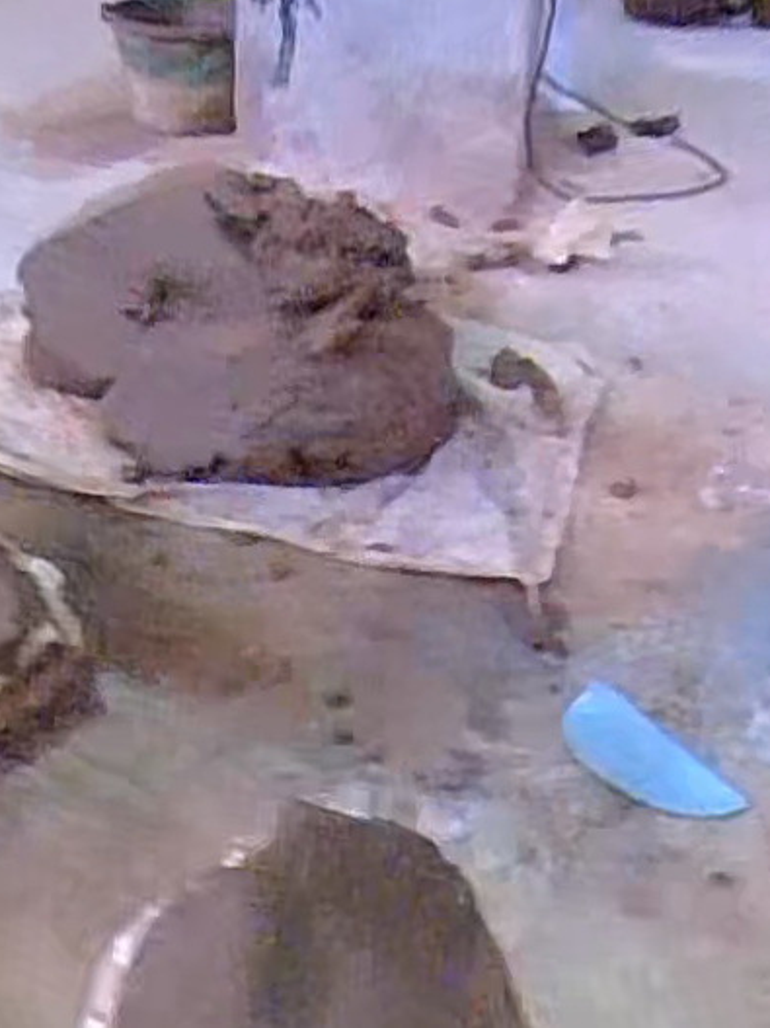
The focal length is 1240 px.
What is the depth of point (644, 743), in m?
0.713
